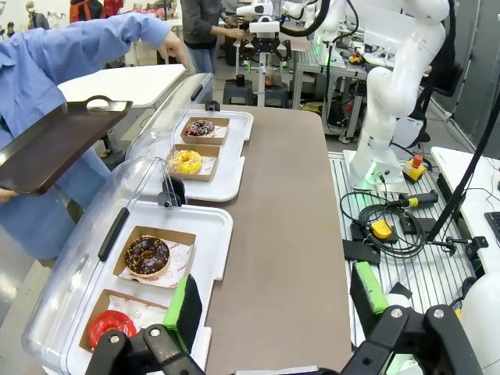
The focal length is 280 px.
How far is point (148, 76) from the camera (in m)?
1.413
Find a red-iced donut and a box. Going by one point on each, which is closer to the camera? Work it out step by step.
Red-iced donut: pixel (110, 320), depth ≈ 41.5 cm
Box: pixel (219, 123), depth ≈ 95.9 cm
Depths: 41.5 < 95.9
Closer: red-iced donut
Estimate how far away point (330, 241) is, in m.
0.616
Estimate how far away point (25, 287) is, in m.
1.313
